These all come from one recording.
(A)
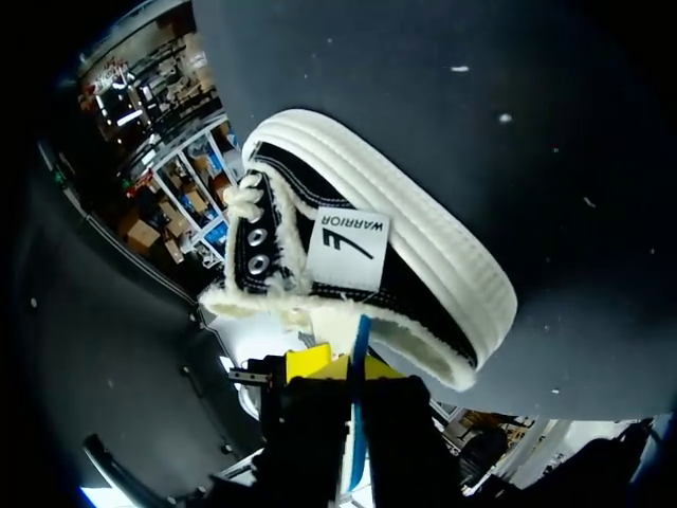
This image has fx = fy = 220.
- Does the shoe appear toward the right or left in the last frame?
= right
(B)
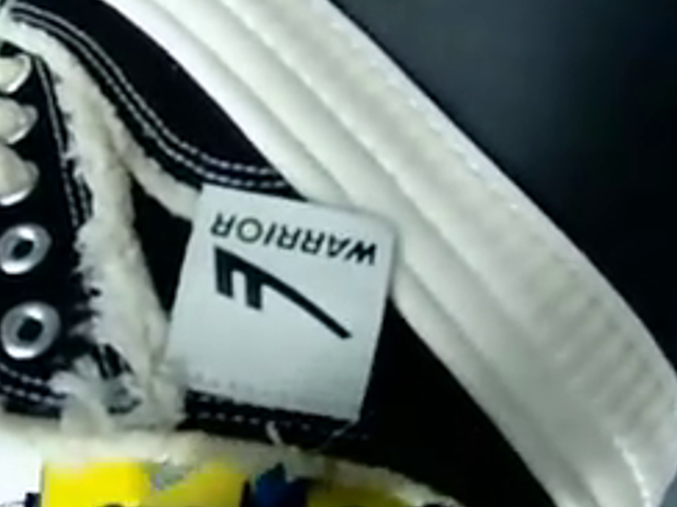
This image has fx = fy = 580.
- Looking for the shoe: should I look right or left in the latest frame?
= left
